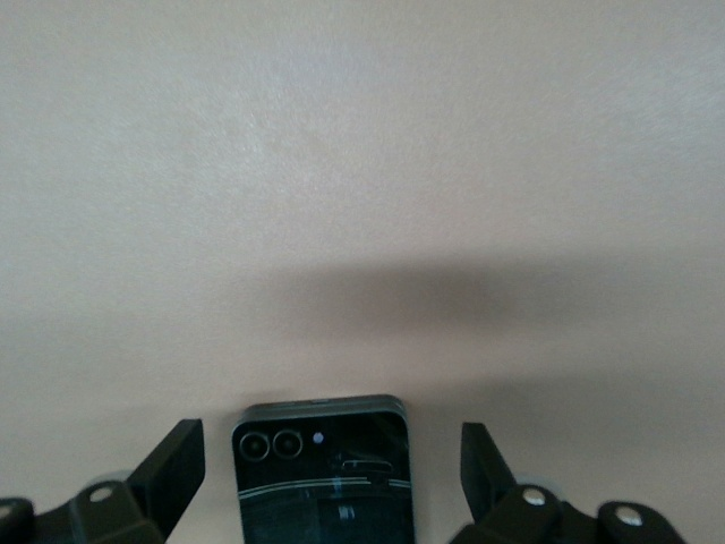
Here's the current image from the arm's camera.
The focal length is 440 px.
how far to the black phone near x=323, y=465 from the fingertips
Report lengths in inches.
Answer:
Approx. 0.9 inches
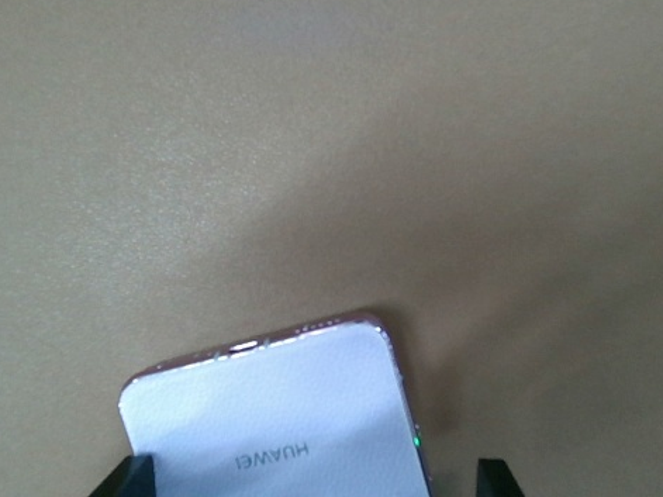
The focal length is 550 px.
how far to the pale lavender-white phone near x=280, y=437 from the fingertips
Report lengths in inches.
Answer:
Approx. 1.1 inches
